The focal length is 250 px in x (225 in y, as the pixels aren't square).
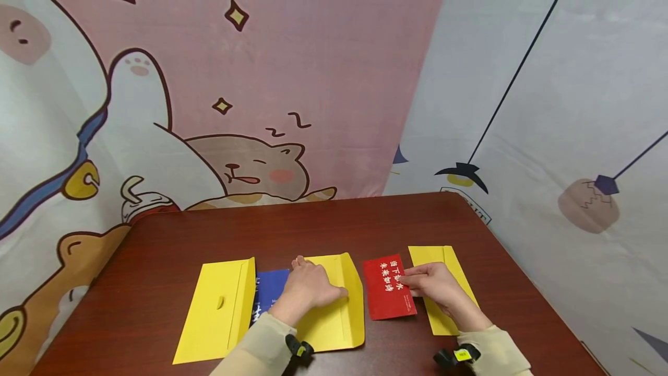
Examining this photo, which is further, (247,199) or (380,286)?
(247,199)

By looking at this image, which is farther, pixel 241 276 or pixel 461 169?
pixel 461 169

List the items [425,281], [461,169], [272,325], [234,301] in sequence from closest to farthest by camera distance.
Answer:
[272,325]
[425,281]
[234,301]
[461,169]

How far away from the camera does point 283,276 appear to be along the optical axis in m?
0.583

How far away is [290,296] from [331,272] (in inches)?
6.40

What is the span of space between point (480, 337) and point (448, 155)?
1.622 ft

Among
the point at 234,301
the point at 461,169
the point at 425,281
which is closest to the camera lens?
the point at 425,281

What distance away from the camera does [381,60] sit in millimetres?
482

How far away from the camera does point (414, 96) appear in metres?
0.556

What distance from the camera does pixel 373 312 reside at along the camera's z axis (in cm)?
49.6

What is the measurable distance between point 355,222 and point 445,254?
0.814ft

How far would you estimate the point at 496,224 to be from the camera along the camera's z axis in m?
0.672

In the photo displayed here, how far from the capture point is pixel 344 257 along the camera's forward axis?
1.967 feet

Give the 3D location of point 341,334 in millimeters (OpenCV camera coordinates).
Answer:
(27, 304, 464)

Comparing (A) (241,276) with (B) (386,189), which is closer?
(A) (241,276)

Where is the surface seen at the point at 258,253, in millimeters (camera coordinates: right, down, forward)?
(-173, 179, 622)

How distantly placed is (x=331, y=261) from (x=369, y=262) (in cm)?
9.3

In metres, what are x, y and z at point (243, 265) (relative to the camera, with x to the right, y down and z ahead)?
(-0.205, 0.206, 0.601)

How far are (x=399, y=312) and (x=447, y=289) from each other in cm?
11.0

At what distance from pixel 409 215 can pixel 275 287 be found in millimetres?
435

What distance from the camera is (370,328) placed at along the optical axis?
48.2 centimetres

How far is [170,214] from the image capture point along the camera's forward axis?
29.61 inches

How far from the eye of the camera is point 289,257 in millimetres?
614
